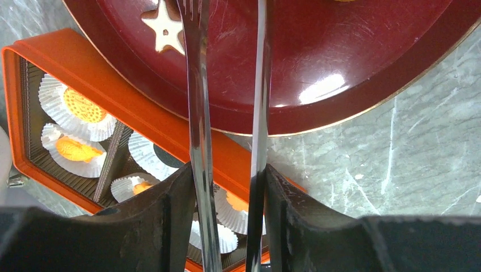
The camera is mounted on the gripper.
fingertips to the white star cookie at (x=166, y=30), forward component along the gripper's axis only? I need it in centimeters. 11.1 cm in the pointing direction.
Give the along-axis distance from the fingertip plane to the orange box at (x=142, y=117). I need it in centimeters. About 7.0 cm.
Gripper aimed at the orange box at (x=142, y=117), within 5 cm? no
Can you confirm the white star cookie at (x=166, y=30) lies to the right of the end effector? no
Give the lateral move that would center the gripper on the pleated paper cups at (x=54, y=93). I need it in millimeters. 206 mm to the left to line up with the pleated paper cups at (x=54, y=93).
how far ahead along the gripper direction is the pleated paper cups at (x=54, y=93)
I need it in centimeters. Still 12.9 cm.
